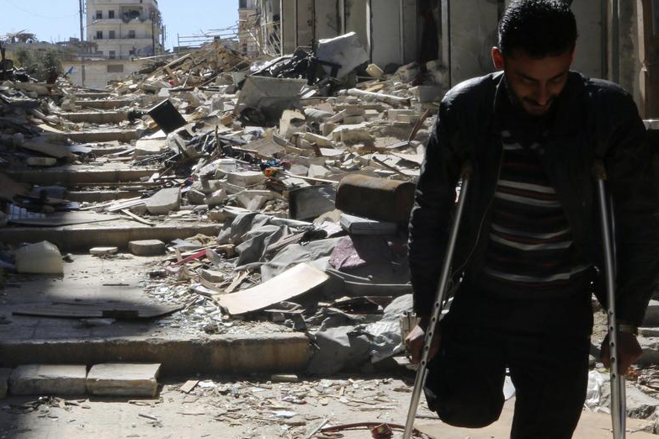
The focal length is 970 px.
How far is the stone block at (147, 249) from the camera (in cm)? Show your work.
Edge pixels: (128, 248), (166, 247)
Physical span ≈ 36.4 cm
Apparent span = √((166 - 128)² + (248 - 247)²) = 38 px
Depth = focal length · physical span / apparent span = 970 · 36.4 / 38 = 929.2 cm
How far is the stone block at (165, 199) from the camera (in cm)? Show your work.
Edge pixels: (144, 201), (180, 201)
Physical span ≈ 39.4 cm
Apparent span = 180 - 144 = 36 px
Depth = focal length · physical span / apparent span = 970 · 39.4 / 36 = 1061.6 cm
